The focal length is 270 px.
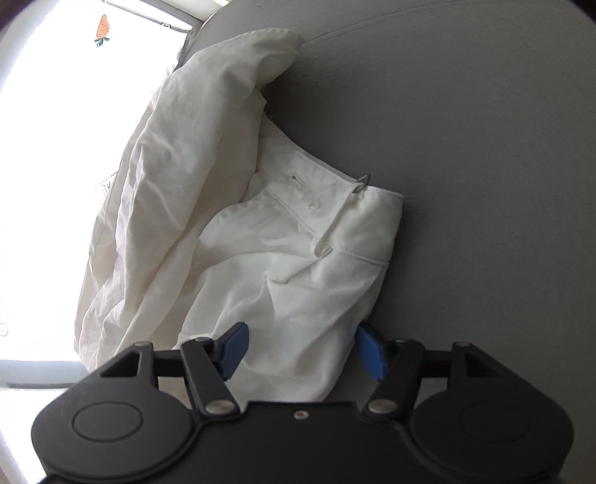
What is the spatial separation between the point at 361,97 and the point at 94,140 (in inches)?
19.64

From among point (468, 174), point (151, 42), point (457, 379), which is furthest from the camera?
point (151, 42)

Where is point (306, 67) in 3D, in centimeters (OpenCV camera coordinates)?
(0.2, -16.9, 20.4)

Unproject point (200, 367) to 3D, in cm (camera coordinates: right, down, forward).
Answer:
(-3.0, 3.2, 7.4)

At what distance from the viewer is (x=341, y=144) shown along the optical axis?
183 mm

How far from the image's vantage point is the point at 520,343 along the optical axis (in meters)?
0.113

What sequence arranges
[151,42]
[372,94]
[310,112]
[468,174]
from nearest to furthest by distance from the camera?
1. [468,174]
2. [372,94]
3. [310,112]
4. [151,42]

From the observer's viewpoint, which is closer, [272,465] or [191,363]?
[272,465]

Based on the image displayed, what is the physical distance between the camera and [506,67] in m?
0.108

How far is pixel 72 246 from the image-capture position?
0.389m

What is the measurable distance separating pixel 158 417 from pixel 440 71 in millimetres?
221

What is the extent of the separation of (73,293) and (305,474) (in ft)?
1.916

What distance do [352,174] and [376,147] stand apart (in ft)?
0.079

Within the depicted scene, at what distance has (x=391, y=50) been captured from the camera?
15.8 centimetres

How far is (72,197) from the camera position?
0.371 meters

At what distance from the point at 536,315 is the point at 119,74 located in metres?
0.671

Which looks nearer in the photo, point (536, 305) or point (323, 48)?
point (536, 305)

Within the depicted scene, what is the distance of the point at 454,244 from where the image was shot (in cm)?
13.9

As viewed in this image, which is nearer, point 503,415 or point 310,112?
point 503,415

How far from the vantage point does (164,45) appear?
39.6 centimetres

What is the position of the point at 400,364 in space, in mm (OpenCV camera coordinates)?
(29, 32, 76)

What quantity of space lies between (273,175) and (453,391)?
180 millimetres

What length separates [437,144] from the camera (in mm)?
143
